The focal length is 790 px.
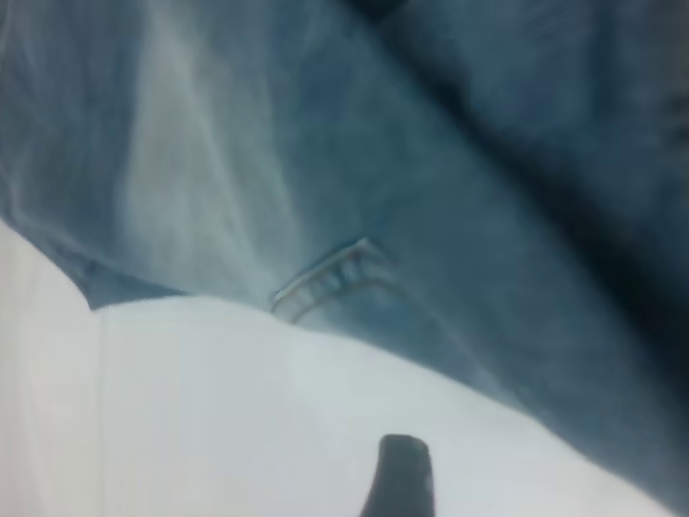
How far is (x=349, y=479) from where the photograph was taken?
1.023 ft

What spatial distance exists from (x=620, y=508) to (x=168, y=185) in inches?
7.33

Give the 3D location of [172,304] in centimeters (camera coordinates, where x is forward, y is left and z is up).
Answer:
(36.9, 8.0, -2.1)

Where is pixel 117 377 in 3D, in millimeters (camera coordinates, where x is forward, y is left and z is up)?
(421, 120, -63)

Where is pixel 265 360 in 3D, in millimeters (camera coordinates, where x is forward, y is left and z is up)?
(332, 33, -43)

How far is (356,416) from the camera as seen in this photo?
301 mm

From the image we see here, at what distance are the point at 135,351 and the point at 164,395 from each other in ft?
0.092

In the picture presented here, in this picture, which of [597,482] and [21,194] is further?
[21,194]

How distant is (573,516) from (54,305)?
1.046 feet

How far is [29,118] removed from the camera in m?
0.362

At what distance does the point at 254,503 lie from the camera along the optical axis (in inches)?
14.29

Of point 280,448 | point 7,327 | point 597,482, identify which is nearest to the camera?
point 597,482

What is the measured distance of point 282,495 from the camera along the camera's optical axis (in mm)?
347

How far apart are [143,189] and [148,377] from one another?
0.414ft

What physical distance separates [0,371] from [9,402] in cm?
2.1

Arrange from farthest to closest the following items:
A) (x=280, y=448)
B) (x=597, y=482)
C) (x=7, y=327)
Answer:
(x=7, y=327)
(x=280, y=448)
(x=597, y=482)

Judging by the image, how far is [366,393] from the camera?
0.968ft

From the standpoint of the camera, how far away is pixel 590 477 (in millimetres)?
235

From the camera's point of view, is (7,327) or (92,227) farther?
(7,327)

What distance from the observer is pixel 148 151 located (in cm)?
30.1

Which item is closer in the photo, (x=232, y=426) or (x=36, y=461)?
(x=232, y=426)

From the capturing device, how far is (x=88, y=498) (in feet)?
1.527

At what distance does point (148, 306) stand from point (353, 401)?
0.131 metres
